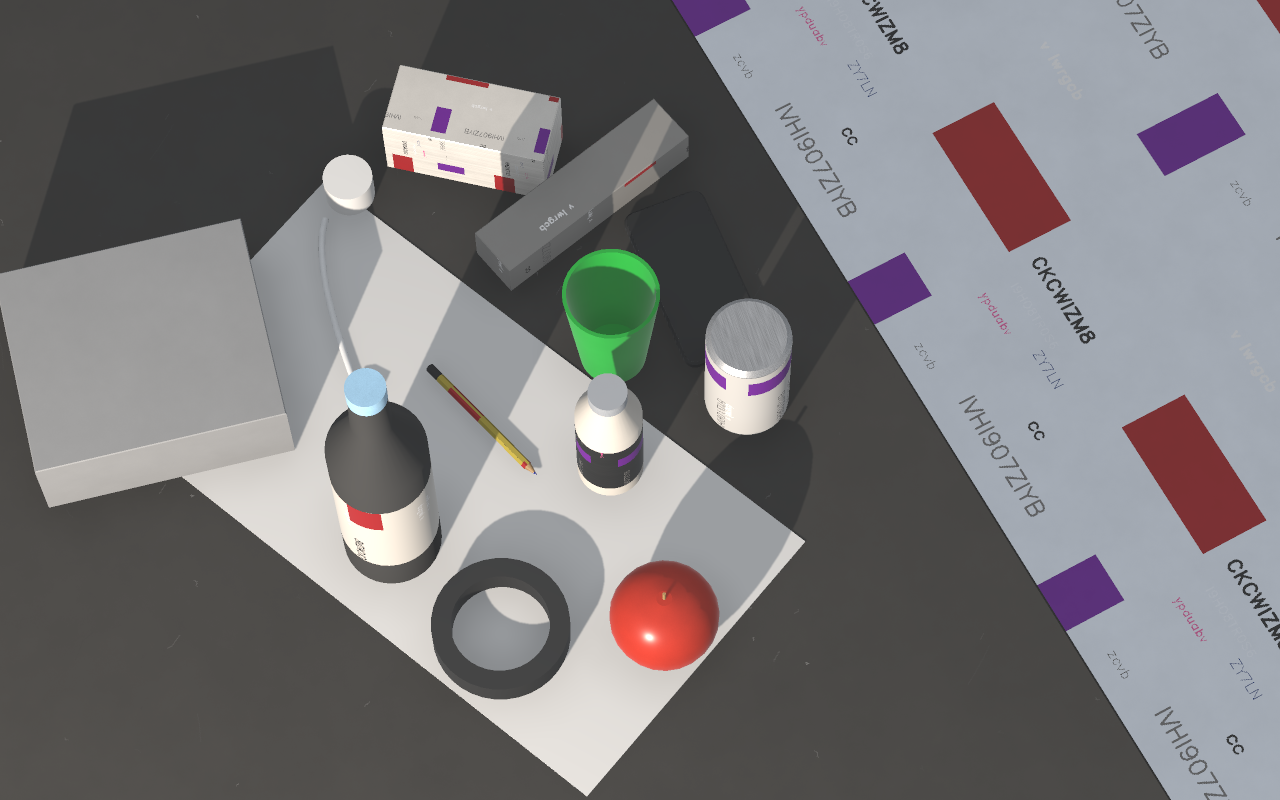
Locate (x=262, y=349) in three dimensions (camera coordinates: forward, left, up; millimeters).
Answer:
(3110, 290, 39)

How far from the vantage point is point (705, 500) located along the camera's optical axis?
3140 millimetres

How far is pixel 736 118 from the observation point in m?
3.267

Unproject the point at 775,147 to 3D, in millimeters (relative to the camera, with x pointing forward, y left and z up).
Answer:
(4073, -137, 254)

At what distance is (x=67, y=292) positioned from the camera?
10.268ft

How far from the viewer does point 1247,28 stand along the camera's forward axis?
4.120 metres

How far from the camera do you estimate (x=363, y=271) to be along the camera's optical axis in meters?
3.217

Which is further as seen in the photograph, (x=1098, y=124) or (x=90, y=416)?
(x=1098, y=124)

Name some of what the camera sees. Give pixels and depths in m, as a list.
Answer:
- bottle (609, 436): 3.040 m
- cup (611, 311): 3.177 m

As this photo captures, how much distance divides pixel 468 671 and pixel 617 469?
192 mm

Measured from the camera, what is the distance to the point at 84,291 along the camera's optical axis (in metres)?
3.130

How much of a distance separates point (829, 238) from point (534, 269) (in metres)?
0.871

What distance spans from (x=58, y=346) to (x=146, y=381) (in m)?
0.075

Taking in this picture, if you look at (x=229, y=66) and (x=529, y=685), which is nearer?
(x=529, y=685)

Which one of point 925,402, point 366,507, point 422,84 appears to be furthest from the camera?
point 925,402

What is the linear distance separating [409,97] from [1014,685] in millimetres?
664

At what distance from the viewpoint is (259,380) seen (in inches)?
122.05

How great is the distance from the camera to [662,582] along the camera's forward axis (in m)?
3.034
